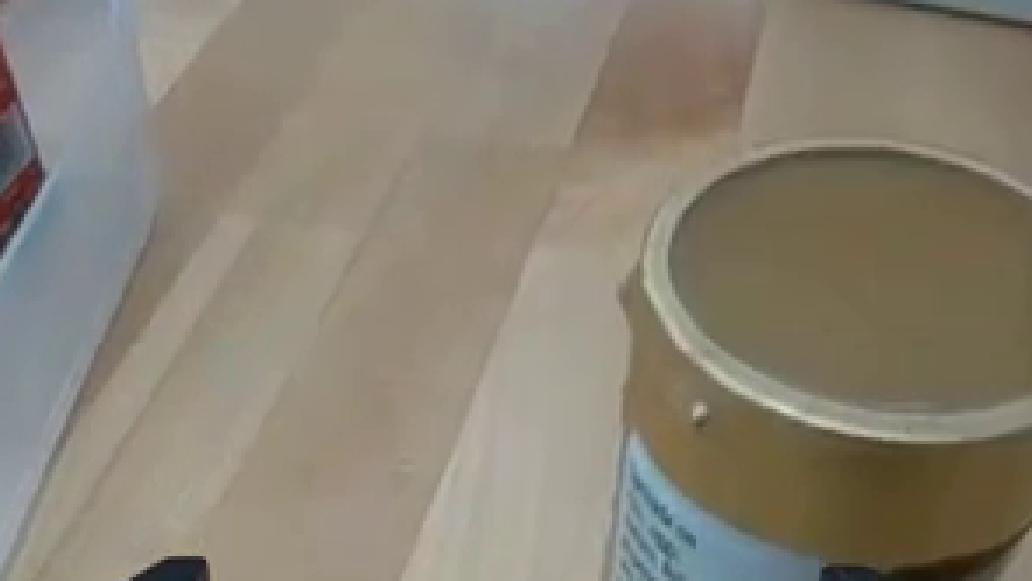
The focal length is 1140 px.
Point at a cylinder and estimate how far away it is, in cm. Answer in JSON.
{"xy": [876, 306], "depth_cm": 14.3}
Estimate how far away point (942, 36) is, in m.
0.370
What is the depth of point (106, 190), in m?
0.300
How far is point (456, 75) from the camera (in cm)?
37.8
